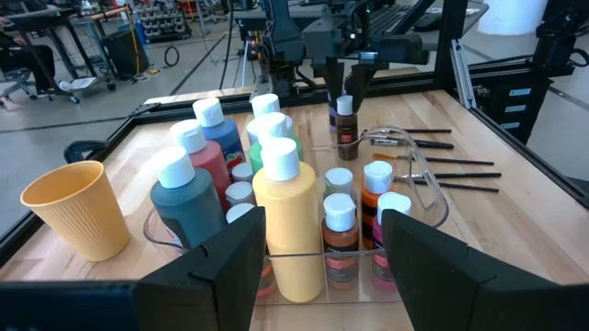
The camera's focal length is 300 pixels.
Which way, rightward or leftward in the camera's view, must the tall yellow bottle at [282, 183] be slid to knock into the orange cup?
leftward
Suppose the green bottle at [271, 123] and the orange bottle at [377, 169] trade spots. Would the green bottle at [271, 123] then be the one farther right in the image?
yes
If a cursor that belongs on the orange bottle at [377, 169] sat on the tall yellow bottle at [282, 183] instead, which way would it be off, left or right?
left
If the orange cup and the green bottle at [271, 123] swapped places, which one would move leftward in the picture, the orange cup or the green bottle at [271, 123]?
the green bottle
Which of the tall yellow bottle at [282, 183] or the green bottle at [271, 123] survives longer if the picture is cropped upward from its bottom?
the green bottle
